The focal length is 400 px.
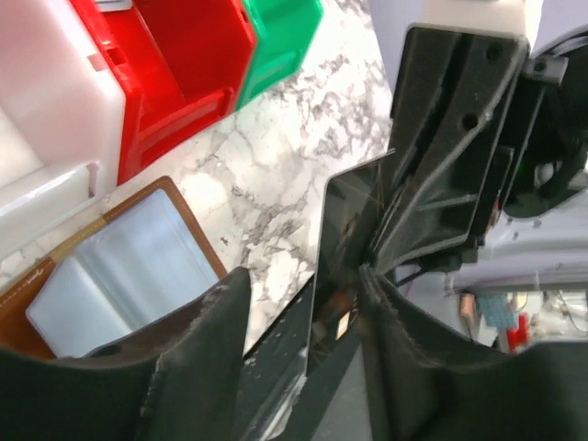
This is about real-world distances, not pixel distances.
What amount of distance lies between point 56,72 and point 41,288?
0.114 metres

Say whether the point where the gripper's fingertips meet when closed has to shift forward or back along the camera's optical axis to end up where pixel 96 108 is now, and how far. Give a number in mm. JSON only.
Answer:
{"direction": "forward", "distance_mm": 36}

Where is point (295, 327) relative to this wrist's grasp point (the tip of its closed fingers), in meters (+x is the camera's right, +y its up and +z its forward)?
(-0.002, -0.088, 0.253)

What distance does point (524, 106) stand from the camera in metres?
0.190

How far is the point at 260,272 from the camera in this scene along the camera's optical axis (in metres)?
0.368

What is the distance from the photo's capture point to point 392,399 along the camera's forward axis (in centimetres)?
7.7

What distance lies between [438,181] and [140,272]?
0.196 metres

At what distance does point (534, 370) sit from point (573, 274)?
0.834 meters

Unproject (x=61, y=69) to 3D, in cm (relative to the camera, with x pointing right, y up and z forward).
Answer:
(-10.1, 6.6, 18.1)

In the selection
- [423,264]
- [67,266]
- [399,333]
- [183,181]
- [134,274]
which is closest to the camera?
[399,333]

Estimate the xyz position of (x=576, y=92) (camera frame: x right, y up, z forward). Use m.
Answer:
(0.155, 0.070, 0.205)

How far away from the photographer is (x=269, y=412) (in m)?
0.353

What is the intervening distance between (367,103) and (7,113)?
1.656 feet

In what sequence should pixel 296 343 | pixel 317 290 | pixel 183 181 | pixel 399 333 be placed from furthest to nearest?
pixel 296 343
pixel 183 181
pixel 317 290
pixel 399 333

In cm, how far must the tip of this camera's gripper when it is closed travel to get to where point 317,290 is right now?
0.7

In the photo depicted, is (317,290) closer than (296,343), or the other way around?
(317,290)

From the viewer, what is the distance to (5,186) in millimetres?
208

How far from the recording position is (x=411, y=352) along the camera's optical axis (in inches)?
2.72

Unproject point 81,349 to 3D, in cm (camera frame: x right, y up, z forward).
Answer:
(-12.0, -7.3, 23.3)

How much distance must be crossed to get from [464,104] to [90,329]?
0.774 feet

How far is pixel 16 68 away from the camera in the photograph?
0.193 metres

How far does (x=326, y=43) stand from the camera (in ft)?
1.750

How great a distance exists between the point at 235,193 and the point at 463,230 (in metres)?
0.208

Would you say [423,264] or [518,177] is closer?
[518,177]

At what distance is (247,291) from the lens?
0.136 m

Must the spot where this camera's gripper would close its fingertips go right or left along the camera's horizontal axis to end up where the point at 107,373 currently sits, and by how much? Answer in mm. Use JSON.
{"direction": "left", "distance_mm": 26}

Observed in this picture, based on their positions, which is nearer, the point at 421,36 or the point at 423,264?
the point at 421,36
